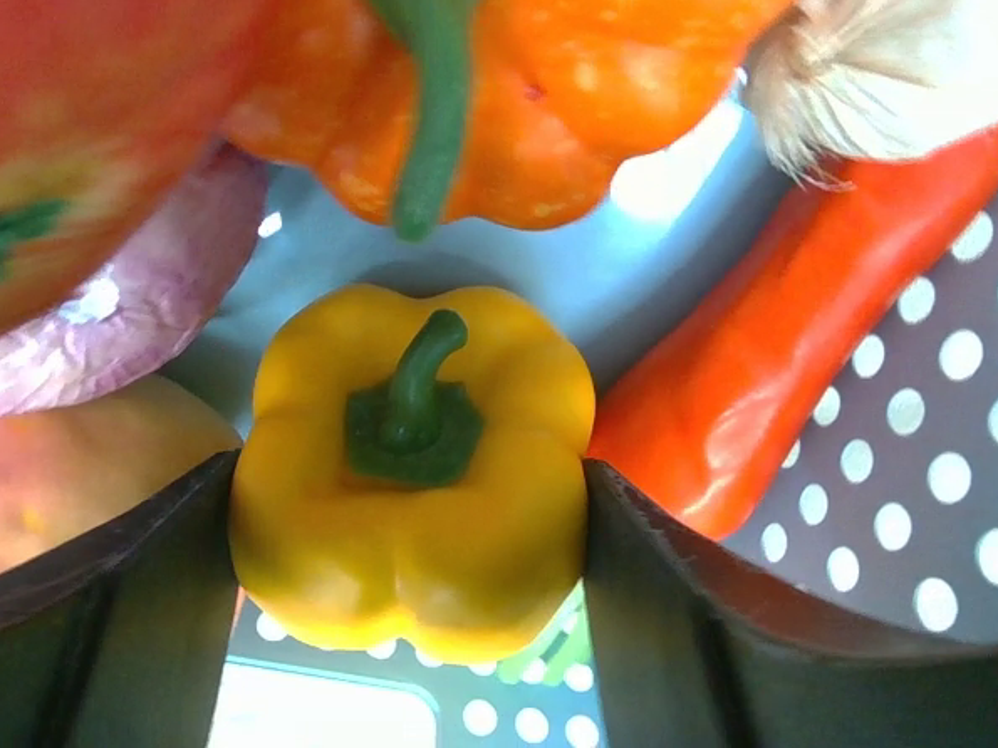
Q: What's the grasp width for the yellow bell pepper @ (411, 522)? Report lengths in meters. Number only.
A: 0.059
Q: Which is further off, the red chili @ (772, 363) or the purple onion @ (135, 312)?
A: red chili
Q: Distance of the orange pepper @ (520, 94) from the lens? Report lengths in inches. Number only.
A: 3.3
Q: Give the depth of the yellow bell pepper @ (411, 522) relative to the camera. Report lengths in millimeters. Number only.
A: 116
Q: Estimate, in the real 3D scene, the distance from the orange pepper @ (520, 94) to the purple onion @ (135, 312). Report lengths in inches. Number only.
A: 2.7
